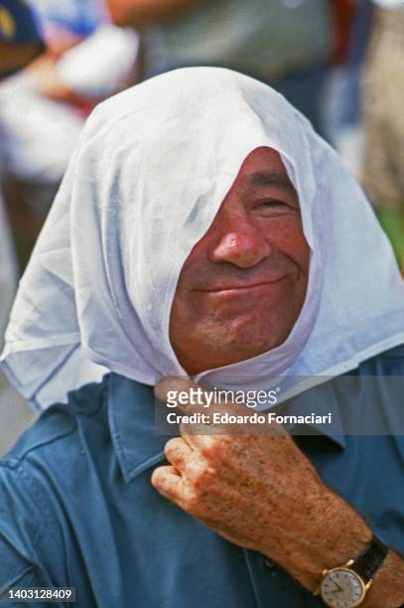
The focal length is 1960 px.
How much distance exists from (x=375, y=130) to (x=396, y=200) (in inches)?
16.1

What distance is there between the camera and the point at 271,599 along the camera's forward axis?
9.96 feet

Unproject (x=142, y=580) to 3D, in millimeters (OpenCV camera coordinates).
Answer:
(-92, 426, 3016)

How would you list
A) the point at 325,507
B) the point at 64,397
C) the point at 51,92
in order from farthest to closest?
the point at 51,92 → the point at 64,397 → the point at 325,507

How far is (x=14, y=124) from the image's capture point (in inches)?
183

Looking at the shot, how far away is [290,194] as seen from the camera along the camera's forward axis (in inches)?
125

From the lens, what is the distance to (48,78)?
16.6 feet

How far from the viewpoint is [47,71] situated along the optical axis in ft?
16.7

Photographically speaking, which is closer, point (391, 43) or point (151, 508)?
point (151, 508)

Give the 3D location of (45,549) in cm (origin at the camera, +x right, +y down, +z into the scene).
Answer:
(-24, 37, 298)

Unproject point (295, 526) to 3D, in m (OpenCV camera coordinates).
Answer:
(0.14, 0.33, 2.94)

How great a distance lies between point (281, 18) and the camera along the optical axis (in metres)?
5.23

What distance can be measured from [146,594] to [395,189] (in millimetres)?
2944

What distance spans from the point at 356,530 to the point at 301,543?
0.09 metres

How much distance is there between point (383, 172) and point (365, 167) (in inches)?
4.7

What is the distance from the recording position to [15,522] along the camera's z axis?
9.86 feet

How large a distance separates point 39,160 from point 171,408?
1572 millimetres

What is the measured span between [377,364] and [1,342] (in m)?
1.07

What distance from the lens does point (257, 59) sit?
4863 millimetres

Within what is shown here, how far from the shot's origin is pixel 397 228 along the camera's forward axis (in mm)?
5324

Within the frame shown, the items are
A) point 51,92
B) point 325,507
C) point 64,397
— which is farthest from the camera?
point 51,92

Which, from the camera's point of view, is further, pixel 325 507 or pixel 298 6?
pixel 298 6
